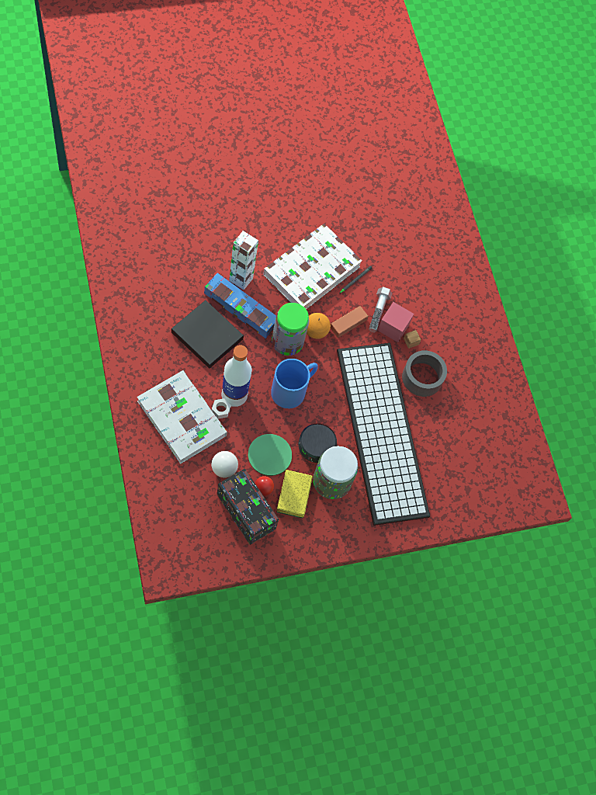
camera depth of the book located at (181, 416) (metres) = 2.6
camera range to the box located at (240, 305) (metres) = 2.7
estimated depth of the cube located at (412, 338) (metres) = 2.7
